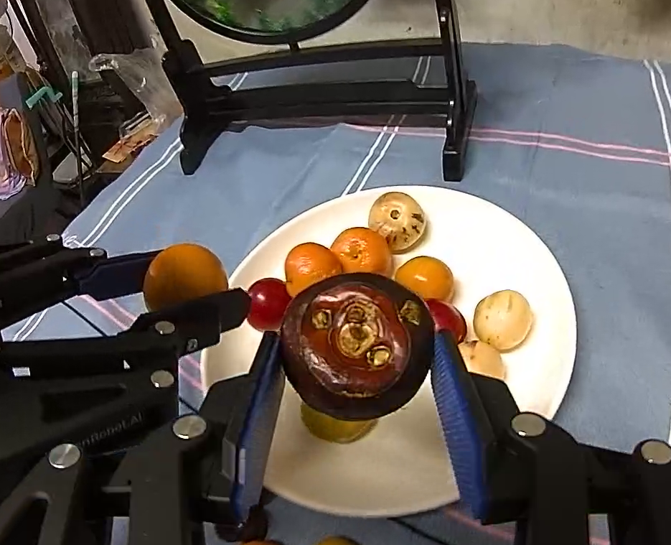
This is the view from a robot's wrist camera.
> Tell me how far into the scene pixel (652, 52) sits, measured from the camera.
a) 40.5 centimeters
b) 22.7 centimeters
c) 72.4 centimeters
c)
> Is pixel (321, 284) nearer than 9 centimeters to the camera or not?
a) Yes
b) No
b)
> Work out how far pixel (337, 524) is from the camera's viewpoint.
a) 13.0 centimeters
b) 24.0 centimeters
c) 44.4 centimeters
b)
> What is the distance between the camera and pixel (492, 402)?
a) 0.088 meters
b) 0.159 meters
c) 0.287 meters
a)
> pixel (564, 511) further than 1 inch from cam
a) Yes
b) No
a)
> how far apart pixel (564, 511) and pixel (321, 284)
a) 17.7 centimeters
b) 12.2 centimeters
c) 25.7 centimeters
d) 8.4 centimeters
d)
